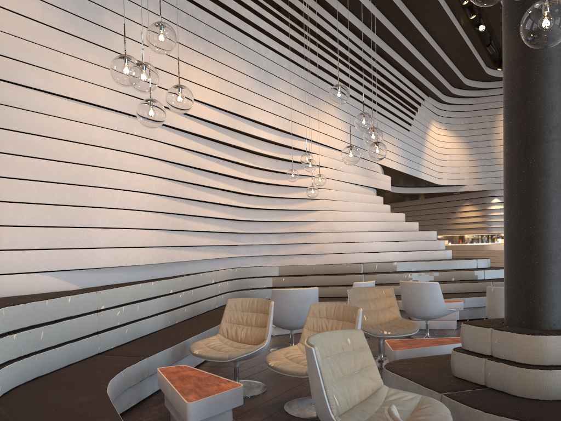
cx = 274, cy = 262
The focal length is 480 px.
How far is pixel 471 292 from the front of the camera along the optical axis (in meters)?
8.03

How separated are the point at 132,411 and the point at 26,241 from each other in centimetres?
155

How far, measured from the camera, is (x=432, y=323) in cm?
685

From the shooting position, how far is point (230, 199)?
6526 millimetres

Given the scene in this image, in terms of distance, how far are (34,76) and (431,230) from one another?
48.8 feet

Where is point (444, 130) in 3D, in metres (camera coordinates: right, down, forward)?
(4.96, -3.87, 14.11)

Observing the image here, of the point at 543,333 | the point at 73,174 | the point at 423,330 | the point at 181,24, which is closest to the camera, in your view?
the point at 543,333

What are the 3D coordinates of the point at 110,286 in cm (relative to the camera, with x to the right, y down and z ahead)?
(-148, 21, 437)

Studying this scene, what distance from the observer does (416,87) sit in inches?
484

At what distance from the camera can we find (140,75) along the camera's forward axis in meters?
2.63

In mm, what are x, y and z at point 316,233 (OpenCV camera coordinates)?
(694, -487, 7971)

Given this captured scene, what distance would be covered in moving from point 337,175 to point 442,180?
6.98 m

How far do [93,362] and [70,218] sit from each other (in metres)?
1.23

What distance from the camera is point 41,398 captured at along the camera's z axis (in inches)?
113

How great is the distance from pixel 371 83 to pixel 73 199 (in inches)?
298

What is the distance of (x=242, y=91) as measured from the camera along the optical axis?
19.9 feet

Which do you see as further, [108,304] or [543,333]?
[108,304]

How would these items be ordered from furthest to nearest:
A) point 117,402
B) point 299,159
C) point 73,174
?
point 299,159 → point 73,174 → point 117,402

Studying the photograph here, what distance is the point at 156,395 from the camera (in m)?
4.11

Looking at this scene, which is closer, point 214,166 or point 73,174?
point 73,174

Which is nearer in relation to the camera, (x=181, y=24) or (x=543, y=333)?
(x=543, y=333)

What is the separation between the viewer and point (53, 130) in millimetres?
3926

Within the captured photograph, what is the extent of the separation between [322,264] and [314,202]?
1.04 m
